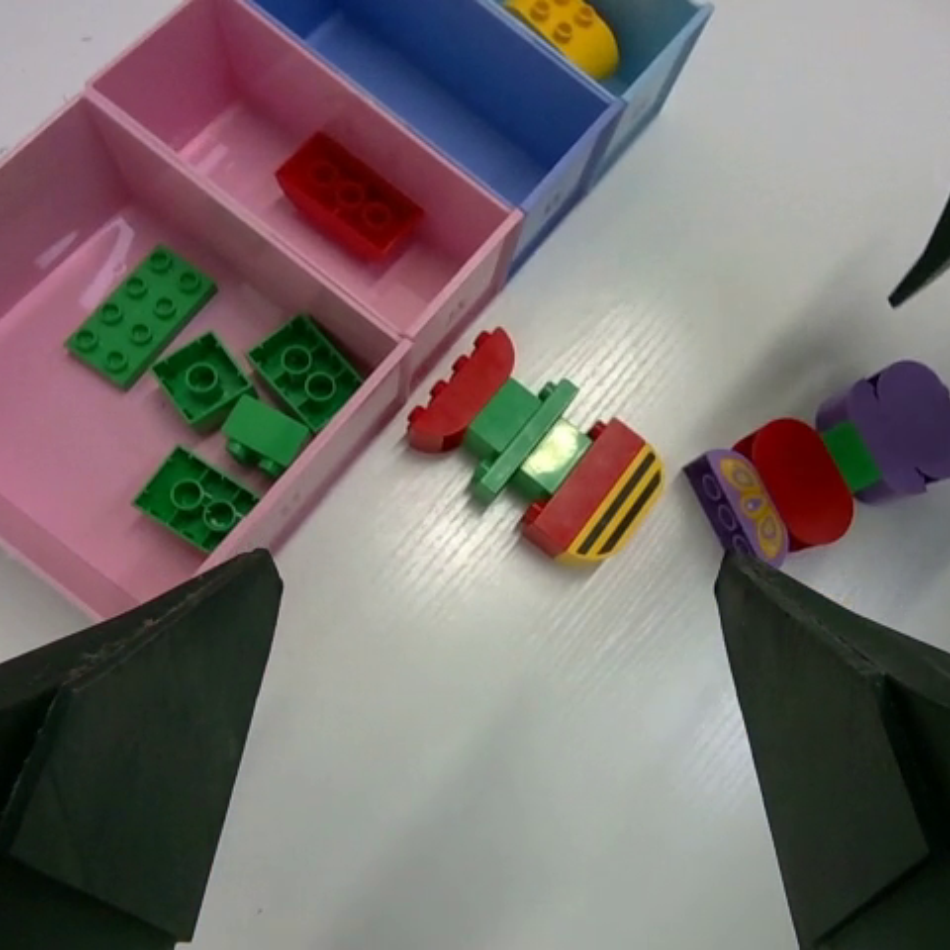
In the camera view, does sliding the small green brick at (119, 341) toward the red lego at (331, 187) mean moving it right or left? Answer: Right
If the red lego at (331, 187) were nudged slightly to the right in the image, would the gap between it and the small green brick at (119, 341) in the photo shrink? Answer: No
